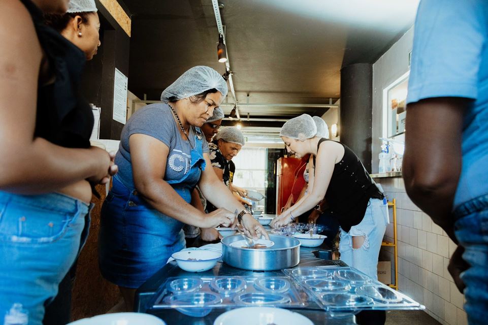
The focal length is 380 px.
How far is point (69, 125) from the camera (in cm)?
78.0
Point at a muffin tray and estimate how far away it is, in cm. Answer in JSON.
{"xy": [227, 293], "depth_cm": 95.4}
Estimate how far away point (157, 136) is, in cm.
139.7
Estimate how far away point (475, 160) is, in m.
0.71
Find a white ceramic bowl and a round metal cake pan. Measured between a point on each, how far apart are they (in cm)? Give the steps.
White ceramic bowl: pixel (196, 259), depth ≈ 118.8 cm
Round metal cake pan: pixel (263, 256), depth ≈ 120.7 cm
Gap across the image ≈ 21.1 cm
Depth gap = 120.7 − 118.8 = 1.9 cm
Straight-line distance = √(gap across the image² + depth gap²) = √(21.1² + 1.9²) = 21.2 cm
